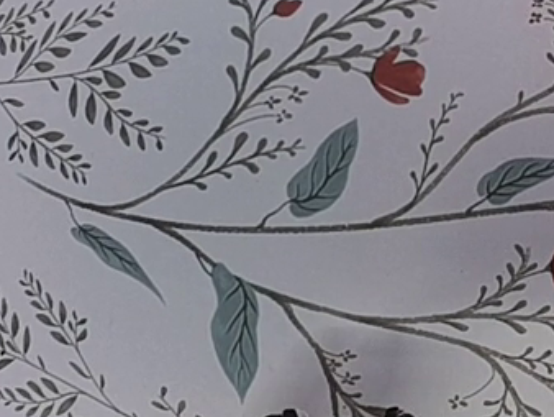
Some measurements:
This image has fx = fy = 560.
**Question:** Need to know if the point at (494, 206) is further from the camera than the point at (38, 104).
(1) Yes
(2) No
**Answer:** 2

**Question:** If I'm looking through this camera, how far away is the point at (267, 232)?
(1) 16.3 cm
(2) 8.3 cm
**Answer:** 1

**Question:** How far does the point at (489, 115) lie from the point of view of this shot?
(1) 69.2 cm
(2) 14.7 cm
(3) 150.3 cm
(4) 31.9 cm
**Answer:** 2

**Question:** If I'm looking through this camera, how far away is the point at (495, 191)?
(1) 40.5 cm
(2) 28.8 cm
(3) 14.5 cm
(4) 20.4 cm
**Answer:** 3

